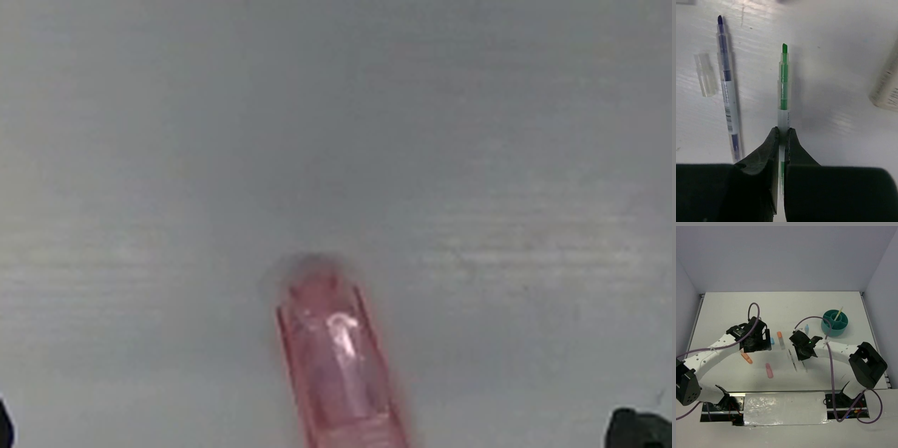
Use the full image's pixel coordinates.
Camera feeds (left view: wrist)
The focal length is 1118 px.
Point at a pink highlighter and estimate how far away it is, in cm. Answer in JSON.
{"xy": [356, 415], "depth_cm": 27.2}
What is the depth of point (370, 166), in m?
0.26
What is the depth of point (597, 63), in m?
0.25
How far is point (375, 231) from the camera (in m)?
0.26
